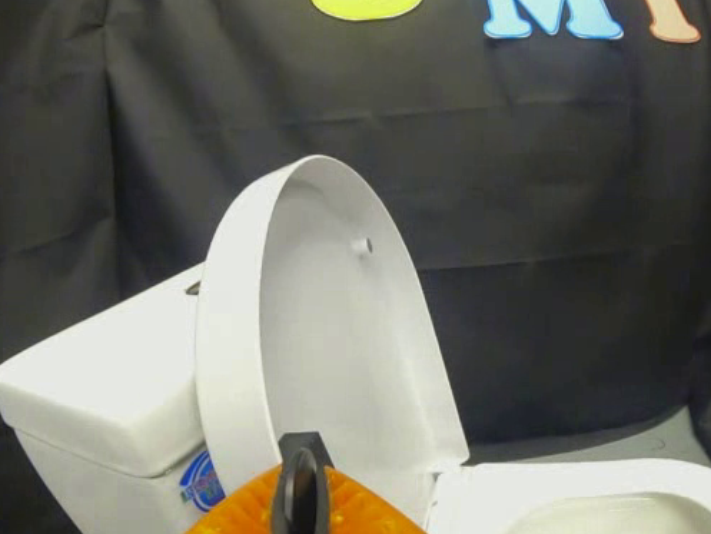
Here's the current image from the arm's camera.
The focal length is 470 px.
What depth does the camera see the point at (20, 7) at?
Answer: I'd say 69.3 centimetres.
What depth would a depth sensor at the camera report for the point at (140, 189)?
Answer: Its depth is about 101.0 centimetres.
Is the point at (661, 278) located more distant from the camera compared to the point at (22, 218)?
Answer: Yes
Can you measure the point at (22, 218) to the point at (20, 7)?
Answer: ~57.5 centimetres
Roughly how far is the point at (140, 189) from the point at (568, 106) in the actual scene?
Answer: They're about 103.8 centimetres apart.
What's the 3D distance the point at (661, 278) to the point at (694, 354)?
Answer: Close to 32.6 centimetres.
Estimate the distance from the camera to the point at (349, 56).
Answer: Estimated at 97.5 centimetres.
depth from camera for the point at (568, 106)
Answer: About 97.3 centimetres from the camera.
